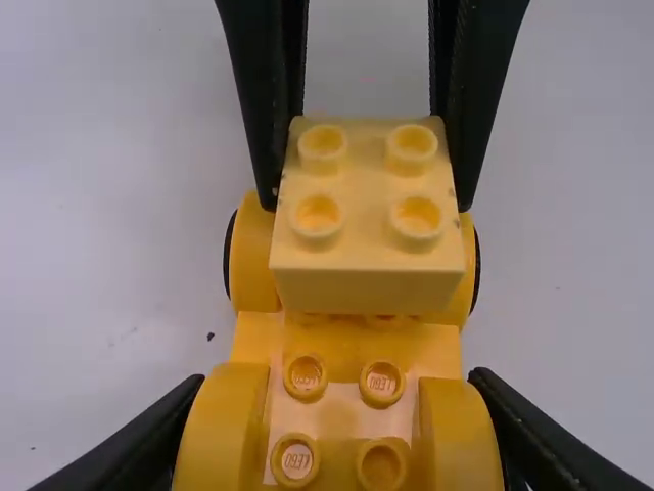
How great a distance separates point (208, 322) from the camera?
114 mm

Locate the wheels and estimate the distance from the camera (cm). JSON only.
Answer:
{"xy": [477, 271], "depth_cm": 9.5}

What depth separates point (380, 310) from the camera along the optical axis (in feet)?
0.265

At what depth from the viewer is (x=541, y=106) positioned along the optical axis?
16.1 cm

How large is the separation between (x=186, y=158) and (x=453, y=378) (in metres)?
0.117

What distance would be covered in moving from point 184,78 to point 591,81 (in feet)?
0.573

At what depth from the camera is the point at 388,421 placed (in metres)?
0.080

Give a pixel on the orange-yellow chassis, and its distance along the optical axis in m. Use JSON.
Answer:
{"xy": [343, 344], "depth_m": 0.087}

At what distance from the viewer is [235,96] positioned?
163 mm

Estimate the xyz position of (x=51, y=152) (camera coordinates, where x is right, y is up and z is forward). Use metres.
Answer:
(-0.106, 0.036, 0.147)

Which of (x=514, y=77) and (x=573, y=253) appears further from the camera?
(x=514, y=77)

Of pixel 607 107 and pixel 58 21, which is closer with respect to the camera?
pixel 607 107

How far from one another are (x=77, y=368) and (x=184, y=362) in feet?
0.095

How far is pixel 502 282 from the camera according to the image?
121 millimetres

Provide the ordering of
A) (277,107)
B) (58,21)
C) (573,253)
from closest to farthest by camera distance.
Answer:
(277,107) → (573,253) → (58,21)

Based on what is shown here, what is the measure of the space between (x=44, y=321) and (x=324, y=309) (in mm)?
88

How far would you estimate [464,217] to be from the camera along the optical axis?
9.3 cm

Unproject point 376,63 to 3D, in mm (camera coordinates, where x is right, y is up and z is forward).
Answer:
(18, 81, 175)

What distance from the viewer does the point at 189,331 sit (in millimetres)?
112
